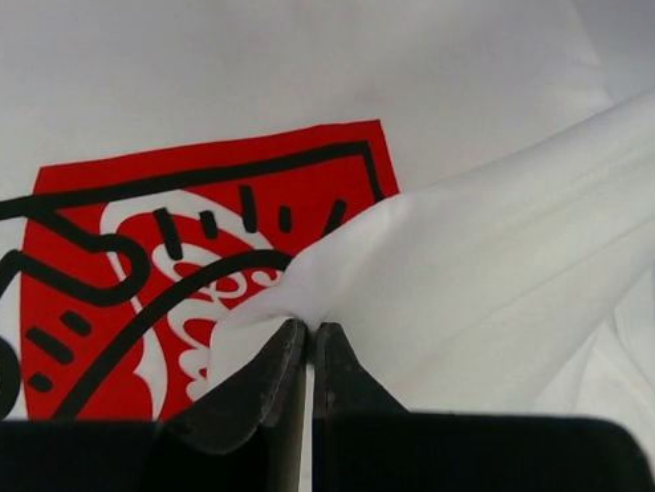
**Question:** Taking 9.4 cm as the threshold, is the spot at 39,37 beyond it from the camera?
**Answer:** yes

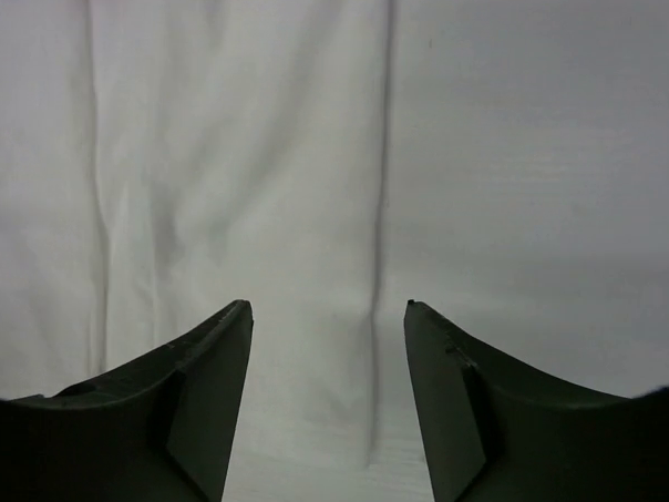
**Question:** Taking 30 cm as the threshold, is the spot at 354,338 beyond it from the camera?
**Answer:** no

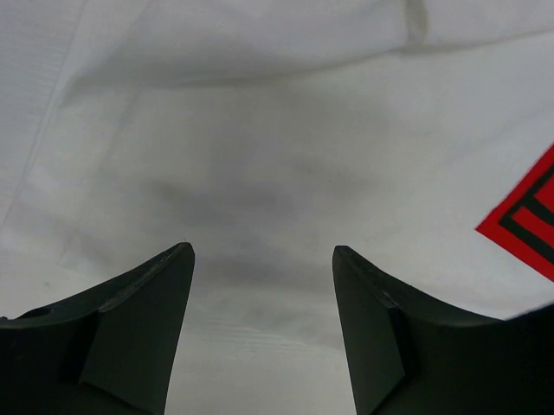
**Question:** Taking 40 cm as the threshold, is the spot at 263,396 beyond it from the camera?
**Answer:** no

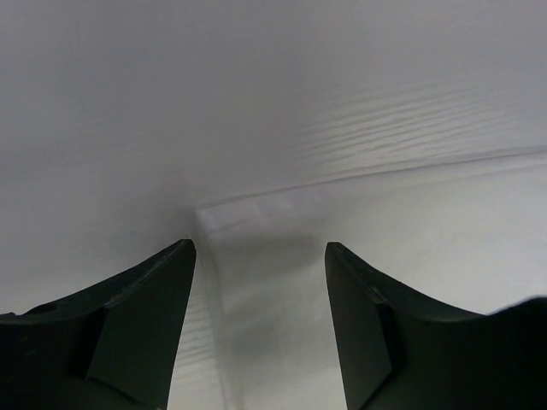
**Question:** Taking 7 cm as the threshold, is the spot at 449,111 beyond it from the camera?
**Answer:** yes

